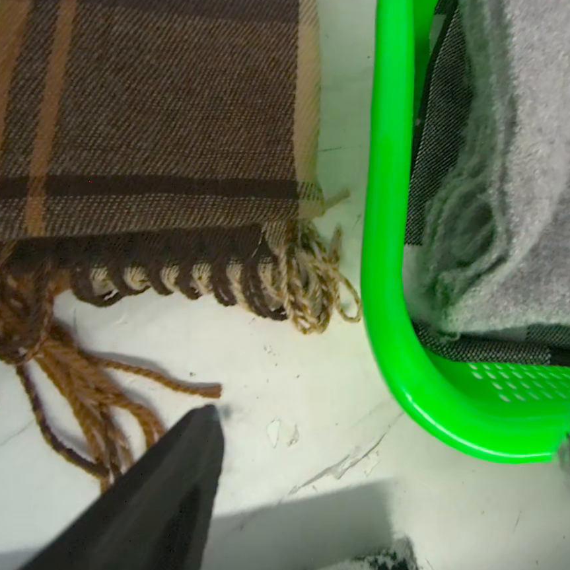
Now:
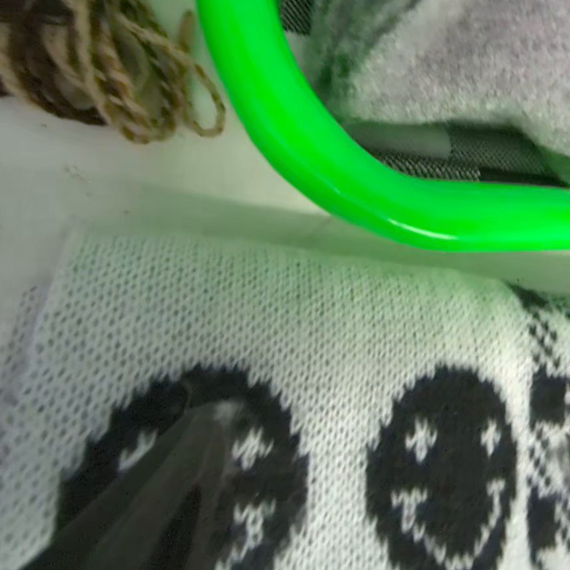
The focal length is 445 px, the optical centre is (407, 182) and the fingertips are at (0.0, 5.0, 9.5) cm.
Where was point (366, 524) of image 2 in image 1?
out of view
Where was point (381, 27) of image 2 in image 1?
[470, 280]
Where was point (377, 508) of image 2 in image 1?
out of view
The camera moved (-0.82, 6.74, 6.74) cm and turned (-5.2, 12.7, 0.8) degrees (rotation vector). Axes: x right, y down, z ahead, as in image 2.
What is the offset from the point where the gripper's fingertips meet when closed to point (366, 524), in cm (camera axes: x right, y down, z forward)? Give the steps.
Same point in image 1: out of view, so can't triangulate
Depth by eye ≈ 14.7 cm
Right of the camera ≈ -1.4 cm
Down from the camera ≈ 10.6 cm
From the fingertips = (right, down, depth) - fingertips = (-1.4, 10.6, 14.7) - (0.0, 5.0, 9.5) = (-1.4, 5.6, 5.2) cm
If I closed now, would that point be between the fingertips? no
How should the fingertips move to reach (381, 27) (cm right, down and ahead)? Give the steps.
Same point in image 1: (470, 280)
Lens distortion: small, but non-square pixels can throw off triangulation
Depth by eye ≈ 14.0 cm
Right of the camera ≈ -0.8 cm
Down from the camera ≈ -4.6 cm
From the fingertips = (right, down, depth) - fingertips = (-0.8, -4.6, 14.0) - (0.0, 5.0, 9.5) = (-0.8, -9.6, 4.5) cm
If I closed now, would that point be between the fingertips? no
